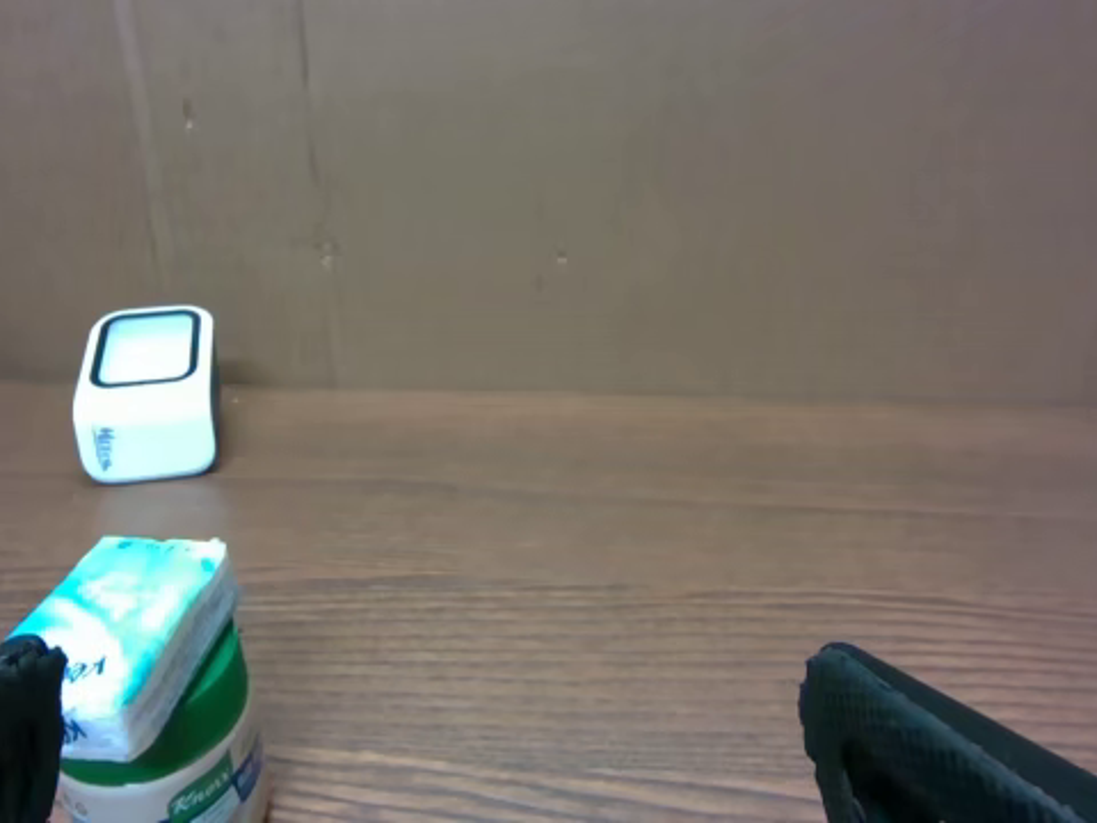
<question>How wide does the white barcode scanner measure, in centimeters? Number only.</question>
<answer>9.3</answer>
